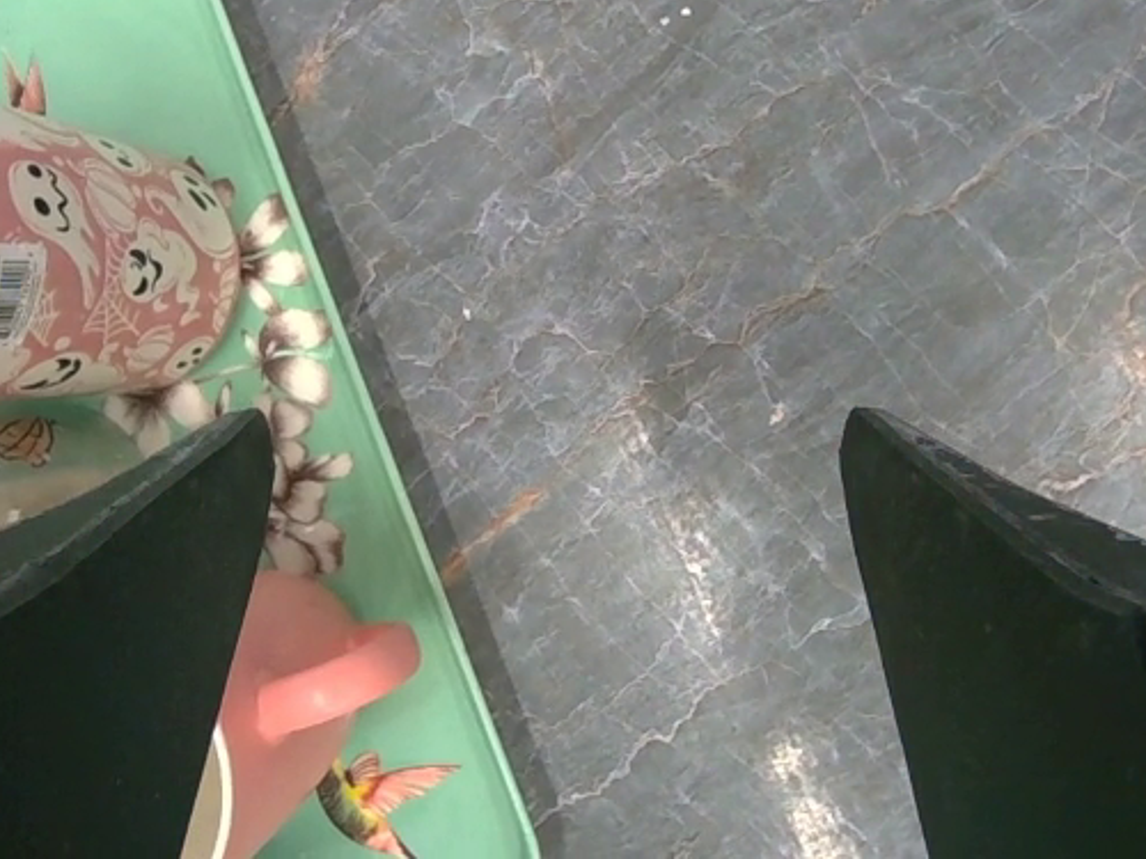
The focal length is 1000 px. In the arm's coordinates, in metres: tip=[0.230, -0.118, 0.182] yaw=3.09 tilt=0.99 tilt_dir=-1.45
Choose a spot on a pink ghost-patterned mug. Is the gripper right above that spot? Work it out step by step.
Pink ghost-patterned mug: at (42, 246)
Going straight down, the gripper lands at: (698, 417)
Error right in the picture ≈ -0.155 m
Error up in the picture ≈ 0.045 m
Picture right, in the arm's axes = (cos(yaw), sin(yaw)) = (cos(3.09), sin(3.09)) = (-0.999, 0.052)
Picture up, in the arm's axes = (-sin(yaw), cos(yaw)) = (-0.052, -0.999)
Move = error right · picture right + error up · picture up = -0.155 · (-0.999, 0.052) + 0.045 · (-0.052, -0.999) = (0.153, -0.053) m
New position = tip + move = (0.230, -0.118) + (0.153, -0.053) = (0.383, -0.171) m
Distance to move = √(0.153² + (-0.053)²) = 0.162 m
Lined up (within 0.02 m)? 0.162 ≥ 0.02, so no
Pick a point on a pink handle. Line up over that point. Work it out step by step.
Pink handle: at (333, 688)
Going straight down, the gripper lands at: (698, 417)
Error right in the picture ≈ -0.079 m
Error up in the picture ≈ -0.064 m
Picture right, in the arm's axes = (cos(yaw), sin(yaw)) = (cos(3.09), sin(3.09)) = (-0.999, 0.052)
Picture up, in the arm's axes = (-sin(yaw), cos(yaw)) = (-0.052, -0.999)
Move = error right · picture right + error up · picture up = -0.079 · (-0.999, 0.052) + (-0.064) · (-0.052, -0.999) = (0.082, 0.060) m
New position = tip + move = (0.230, -0.118) + (0.082, 0.060) = (0.312, -0.058) m
Distance to move = √(0.082² + 0.060²) = 0.102 m
Lined up already (within 0.02 m)? 0.102 ≥ 0.02, so no
